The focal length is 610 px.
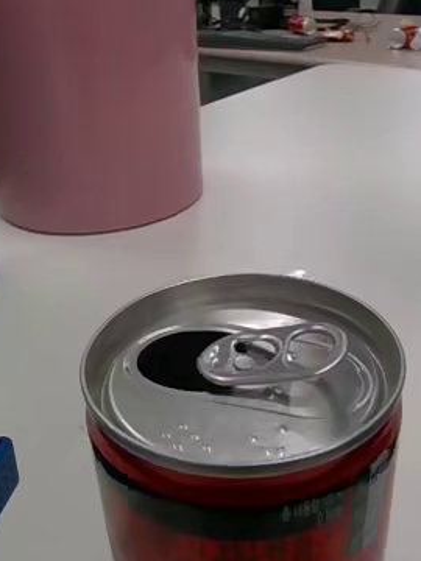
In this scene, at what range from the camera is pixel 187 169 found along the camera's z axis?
0.420 meters

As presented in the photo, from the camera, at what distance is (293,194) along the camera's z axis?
44.7cm

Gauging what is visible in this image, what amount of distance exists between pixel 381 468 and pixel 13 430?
0.185 m

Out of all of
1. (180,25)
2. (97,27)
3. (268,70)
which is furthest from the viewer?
(268,70)

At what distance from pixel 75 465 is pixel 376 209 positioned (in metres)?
0.275

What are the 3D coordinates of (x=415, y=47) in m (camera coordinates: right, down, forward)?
(0.543, -0.618, 1.582)

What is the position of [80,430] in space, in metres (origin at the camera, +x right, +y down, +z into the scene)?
(-0.050, 0.058, 0.238)

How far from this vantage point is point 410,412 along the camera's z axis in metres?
0.233

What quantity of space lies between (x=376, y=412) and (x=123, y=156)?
31.7 cm

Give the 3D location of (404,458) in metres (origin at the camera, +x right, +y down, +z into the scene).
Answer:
(0.069, 0.063, 0.212)

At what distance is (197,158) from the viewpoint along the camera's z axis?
0.435m

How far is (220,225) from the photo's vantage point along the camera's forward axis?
404mm

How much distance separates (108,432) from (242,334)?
1.18 inches

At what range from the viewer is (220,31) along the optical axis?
6.376 ft

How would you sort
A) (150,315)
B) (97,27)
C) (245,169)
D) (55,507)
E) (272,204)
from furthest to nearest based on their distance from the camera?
(245,169), (272,204), (97,27), (55,507), (150,315)

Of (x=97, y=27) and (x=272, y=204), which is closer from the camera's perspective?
(x=97, y=27)

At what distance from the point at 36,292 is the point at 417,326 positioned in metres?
0.200

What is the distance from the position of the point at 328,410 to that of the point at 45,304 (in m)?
0.258

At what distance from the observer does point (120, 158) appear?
38.0 centimetres

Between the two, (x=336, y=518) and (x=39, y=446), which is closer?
(x=336, y=518)

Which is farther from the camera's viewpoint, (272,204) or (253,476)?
(272,204)

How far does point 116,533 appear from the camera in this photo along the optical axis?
9.9 cm

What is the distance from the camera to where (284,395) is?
0.307 ft
